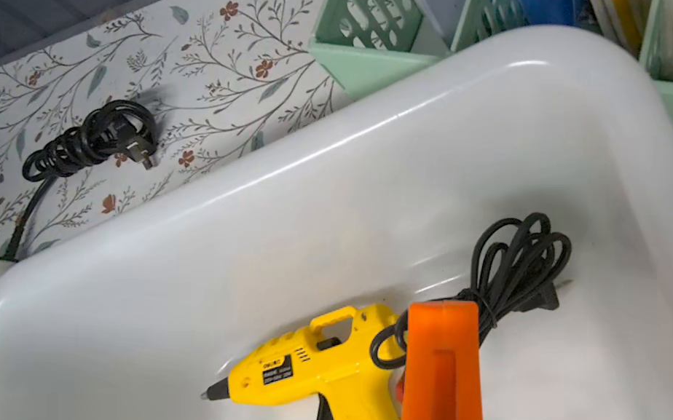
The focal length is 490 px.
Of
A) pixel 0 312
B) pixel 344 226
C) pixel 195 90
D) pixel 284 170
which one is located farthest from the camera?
pixel 195 90

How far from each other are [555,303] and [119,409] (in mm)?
234

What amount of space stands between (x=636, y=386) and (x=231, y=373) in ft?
0.732

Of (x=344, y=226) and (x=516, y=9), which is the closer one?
(x=344, y=226)

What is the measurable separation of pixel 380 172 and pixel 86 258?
0.131 meters

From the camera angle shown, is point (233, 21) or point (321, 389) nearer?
point (321, 389)

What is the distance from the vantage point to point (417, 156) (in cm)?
19.4

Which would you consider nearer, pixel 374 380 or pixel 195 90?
pixel 374 380

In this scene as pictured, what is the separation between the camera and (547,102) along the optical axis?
0.535 ft

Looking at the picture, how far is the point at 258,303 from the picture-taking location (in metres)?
0.278

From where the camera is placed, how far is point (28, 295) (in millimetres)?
249

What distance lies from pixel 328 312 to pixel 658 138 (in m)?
0.211

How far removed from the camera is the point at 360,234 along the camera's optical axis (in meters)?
0.236

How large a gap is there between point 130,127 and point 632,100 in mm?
401

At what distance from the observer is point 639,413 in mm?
200

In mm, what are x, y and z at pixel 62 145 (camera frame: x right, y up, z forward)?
(-218, 47, 473)

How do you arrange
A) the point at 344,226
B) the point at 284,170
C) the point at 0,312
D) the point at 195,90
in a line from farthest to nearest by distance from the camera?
the point at 195,90
the point at 0,312
the point at 344,226
the point at 284,170

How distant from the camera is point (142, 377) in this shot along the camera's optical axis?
29.7 centimetres

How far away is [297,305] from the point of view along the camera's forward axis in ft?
0.939

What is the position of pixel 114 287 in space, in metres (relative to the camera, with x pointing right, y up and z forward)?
(-0.097, -0.034, 0.251)

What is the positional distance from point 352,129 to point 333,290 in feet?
0.373

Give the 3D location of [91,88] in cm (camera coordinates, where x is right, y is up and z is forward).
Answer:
(-22.0, 10.4, 53.2)

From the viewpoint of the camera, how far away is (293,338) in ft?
0.931
